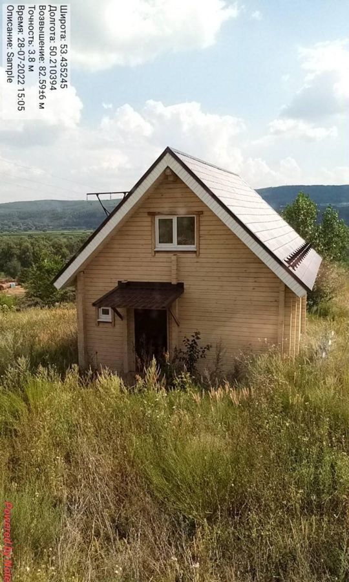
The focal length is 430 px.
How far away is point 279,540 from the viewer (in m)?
3.97

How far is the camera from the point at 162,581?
145 inches

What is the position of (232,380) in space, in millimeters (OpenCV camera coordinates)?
(1398, 2164, 10398)

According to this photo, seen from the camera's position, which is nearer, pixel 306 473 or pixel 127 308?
pixel 306 473

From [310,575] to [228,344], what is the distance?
7.15m

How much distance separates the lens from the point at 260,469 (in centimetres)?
468

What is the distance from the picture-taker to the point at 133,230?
1112cm

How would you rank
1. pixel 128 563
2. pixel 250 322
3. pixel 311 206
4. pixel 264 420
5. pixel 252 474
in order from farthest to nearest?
pixel 311 206, pixel 250 322, pixel 264 420, pixel 252 474, pixel 128 563

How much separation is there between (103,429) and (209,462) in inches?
74.7

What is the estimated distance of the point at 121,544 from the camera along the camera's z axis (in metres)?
4.23

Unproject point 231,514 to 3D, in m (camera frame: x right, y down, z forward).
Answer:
(0.59, 2.31, 4.45)

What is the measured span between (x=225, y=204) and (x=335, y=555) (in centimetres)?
746

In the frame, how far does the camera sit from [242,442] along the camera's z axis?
515 centimetres

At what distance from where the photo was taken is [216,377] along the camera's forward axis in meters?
10.6

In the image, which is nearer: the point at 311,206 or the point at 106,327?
the point at 106,327

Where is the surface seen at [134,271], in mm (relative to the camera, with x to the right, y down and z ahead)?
(-1065, -503, 11344)

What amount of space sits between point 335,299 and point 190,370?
12.5 meters

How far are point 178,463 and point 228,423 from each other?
1280 millimetres

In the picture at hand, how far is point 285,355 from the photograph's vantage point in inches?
361

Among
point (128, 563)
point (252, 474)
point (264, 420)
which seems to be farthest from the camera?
point (264, 420)

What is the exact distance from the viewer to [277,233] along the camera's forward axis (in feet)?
43.0

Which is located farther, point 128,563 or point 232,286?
point 232,286

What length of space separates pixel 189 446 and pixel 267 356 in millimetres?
4578
